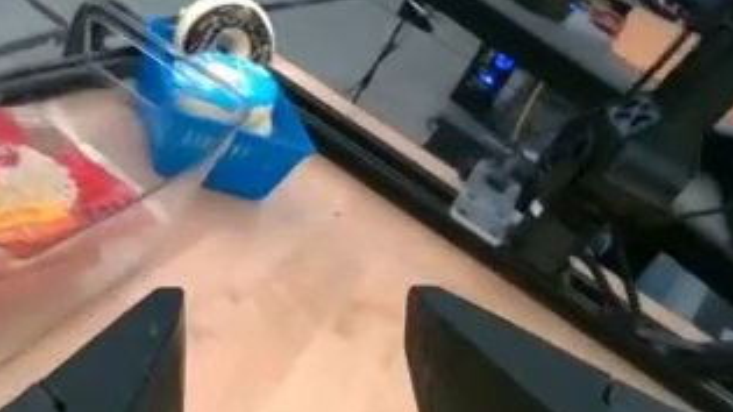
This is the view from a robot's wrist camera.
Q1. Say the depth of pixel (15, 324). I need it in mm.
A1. ~323 millimetres

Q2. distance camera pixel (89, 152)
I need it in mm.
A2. ~401 millimetres

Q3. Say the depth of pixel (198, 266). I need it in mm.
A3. ~443 millimetres

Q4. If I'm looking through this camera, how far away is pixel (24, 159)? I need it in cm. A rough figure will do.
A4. ~36 centimetres

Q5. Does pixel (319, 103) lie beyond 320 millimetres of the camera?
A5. yes

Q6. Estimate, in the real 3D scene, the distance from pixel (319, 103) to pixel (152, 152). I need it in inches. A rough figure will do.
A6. ~11 inches

